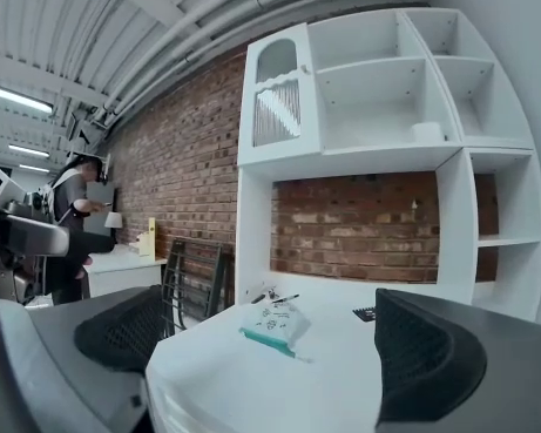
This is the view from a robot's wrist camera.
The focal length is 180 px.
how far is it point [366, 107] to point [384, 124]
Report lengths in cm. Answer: About 11.2 centimeters.
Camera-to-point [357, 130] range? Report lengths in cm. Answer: About 65.8 centimeters.
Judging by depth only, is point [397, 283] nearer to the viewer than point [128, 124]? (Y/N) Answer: Y.
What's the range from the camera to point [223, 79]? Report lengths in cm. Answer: About 115.1 centimeters.
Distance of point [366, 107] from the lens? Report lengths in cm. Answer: About 63.9 centimeters.
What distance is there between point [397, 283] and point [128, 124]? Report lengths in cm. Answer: About 337.2 centimeters.
